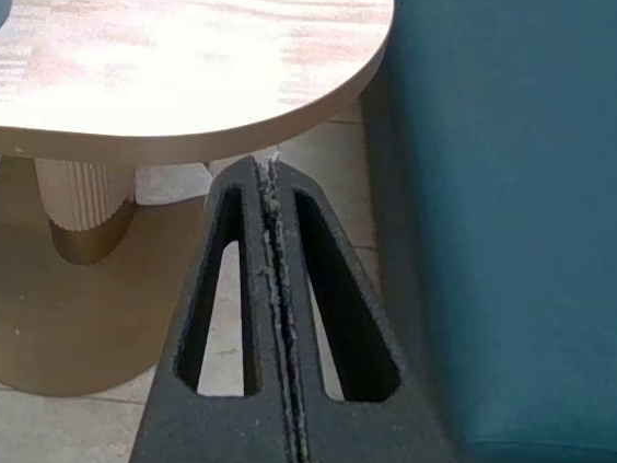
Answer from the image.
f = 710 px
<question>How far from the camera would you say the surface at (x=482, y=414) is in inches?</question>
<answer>By my estimate, the surface at (x=482, y=414) is 25.0 inches from the camera.</answer>
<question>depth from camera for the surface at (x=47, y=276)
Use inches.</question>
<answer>The camera sees the surface at (x=47, y=276) at a depth of 44.1 inches.</answer>
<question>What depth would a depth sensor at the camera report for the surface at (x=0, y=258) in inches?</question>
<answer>From the lens, the surface at (x=0, y=258) is about 44.3 inches away.</answer>
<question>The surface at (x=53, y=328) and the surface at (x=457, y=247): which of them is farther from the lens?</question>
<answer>Of the two, the surface at (x=53, y=328) and the surface at (x=457, y=247), the farther is the surface at (x=53, y=328).</answer>
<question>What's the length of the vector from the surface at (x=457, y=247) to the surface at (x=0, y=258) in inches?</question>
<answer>Straight-line distance, the surface at (x=457, y=247) to the surface at (x=0, y=258): 30.2 inches.</answer>
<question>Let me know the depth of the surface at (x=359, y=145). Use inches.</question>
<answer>By my estimate, the surface at (x=359, y=145) is 54.5 inches from the camera.</answer>
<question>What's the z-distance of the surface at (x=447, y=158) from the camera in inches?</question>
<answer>The range from the camera to the surface at (x=447, y=158) is 32.1 inches.</answer>
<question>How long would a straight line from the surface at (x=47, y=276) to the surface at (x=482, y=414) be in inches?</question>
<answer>The vector from the surface at (x=47, y=276) to the surface at (x=482, y=414) has a length of 29.9 inches.</answer>
